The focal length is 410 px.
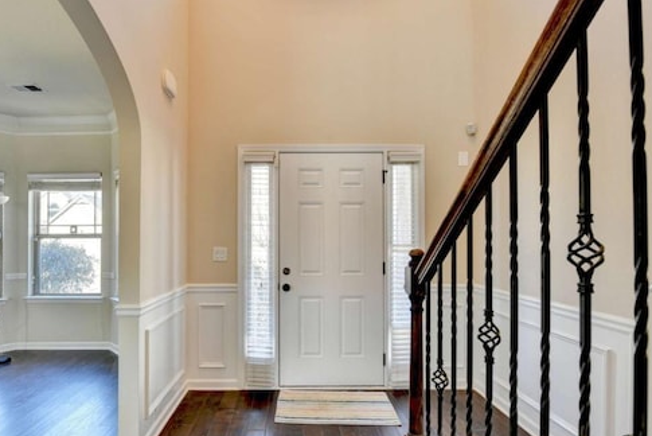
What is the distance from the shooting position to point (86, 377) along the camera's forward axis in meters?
3.72

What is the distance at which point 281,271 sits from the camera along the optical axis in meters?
3.55

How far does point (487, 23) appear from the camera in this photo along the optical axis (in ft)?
11.7

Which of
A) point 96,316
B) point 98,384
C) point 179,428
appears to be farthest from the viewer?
point 96,316

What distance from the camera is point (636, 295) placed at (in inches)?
24.5

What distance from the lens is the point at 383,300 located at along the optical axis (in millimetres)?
3584

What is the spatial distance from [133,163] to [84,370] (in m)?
2.67

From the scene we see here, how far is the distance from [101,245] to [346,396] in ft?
11.0

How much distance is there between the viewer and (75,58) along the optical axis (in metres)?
3.42

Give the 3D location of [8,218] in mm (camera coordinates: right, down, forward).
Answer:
(-3701, 13, 4663)

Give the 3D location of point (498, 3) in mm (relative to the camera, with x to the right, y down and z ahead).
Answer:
(1322, -1646, 3379)

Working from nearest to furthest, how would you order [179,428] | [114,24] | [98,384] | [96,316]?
[114,24] → [179,428] → [98,384] → [96,316]

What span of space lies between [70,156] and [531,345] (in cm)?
505

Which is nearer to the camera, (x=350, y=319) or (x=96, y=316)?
(x=350, y=319)

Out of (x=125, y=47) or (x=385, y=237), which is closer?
(x=125, y=47)

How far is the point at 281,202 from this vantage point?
11.8 feet

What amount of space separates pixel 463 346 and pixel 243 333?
1.89m

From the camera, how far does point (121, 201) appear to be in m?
2.41

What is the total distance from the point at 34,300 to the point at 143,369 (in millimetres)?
3254

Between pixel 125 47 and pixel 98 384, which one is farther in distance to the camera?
pixel 98 384

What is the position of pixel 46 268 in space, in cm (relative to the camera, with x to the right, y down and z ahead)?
(-334, 61, 476)

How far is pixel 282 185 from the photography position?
11.8ft

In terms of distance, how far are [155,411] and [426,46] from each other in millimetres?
3595
